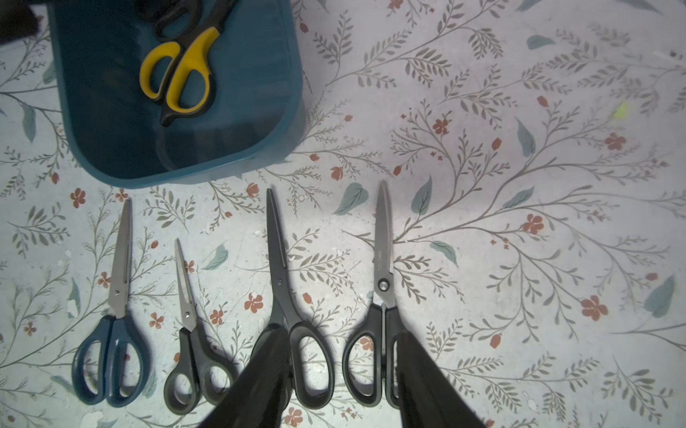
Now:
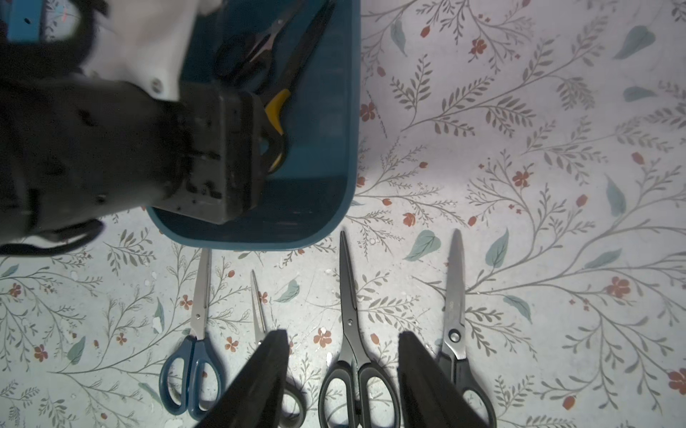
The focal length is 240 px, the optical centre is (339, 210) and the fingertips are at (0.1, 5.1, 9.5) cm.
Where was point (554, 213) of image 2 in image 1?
[472, 157]
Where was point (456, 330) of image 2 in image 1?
[384, 278]
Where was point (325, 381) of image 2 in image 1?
[255, 347]
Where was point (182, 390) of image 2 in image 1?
[99, 376]
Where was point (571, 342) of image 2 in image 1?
[494, 281]
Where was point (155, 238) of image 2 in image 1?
[69, 213]
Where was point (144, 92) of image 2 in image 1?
out of view
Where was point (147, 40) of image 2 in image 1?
out of view
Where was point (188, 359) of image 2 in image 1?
[105, 341]
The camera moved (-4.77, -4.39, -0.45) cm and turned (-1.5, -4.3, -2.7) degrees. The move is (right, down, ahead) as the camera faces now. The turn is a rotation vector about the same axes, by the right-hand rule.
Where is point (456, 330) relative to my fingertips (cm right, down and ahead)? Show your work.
Match in image 1: (384, 278)
Lens distortion: small
Without the rotation = (384, 278) rotated by (1.5, 4.3, 2.7) degrees = (399, 275)
Disparity in x = 399 − 456 = -57 px
Pixels from centre = 399 − 339 = 60 px
Depth = (focal length × move right − pixels from centre × move ahead) ÷ disparity = (240 × (-4.77) − 60 × (-0.45)) ÷ (-57) = (-1144.8 − (-27)) ÷ (-57) = -1117.8 ÷ (-57) = 19.6 cm
Right of the camera ≈ 9.5 cm
Down from the camera ≈ 9.1 cm
From the fingertips = (right, down, depth) − fingertips = (9.5, 9.1, 19.6) − (0.1, 5.1, 9.5) = (9.4, 4.0, 10.1) cm
Would the fingertips close on that exact spot? no
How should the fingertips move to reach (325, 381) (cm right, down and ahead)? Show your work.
Match in image 1: (255, 347)
Lens distortion: small
Without the rotation = (255, 347) rotated by (1.5, 4.3, 2.7) degrees = (270, 332)
Disparity in x = 270 − 325 = -55 px
Pixels from centre = 270 − 339 = -69 px
Depth = (focal length × move right − pixels from centre × move ahead) ÷ disparity = (240 × (-4.77) − (-69) × (-0.45)) ÷ (-55) = (-1144.8 − 31.05) ÷ (-55) = -1175.85 ÷ (-55) = 21.4 cm
Right of the camera ≈ -1.2 cm
Down from the camera ≈ 14.3 cm
From the fingertips = (right, down, depth) − fingertips = (-1.2, 14.3, 21.4) − (0.1, 5.1, 9.5) = (-1.3, 9.2, 11.9) cm
Would the fingertips close on that exact spot? no
